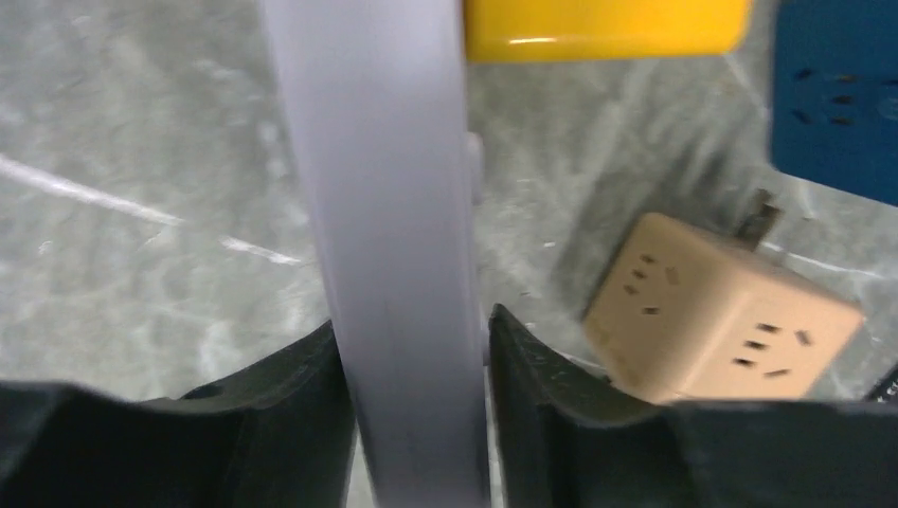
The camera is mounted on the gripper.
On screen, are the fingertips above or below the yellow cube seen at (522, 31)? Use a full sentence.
In the shot, the fingertips are below the yellow cube seen at (522, 31).
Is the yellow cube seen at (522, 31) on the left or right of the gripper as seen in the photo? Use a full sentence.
Relative to my fingers, the yellow cube seen at (522, 31) is on my right.
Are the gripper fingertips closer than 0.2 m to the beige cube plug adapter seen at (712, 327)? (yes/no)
Yes
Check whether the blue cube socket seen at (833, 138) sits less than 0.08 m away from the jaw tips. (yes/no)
No
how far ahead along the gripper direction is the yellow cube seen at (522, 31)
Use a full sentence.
Counting only the direction the gripper points, the yellow cube seen at (522, 31) is ahead of the jaw tips by 0.010 m.
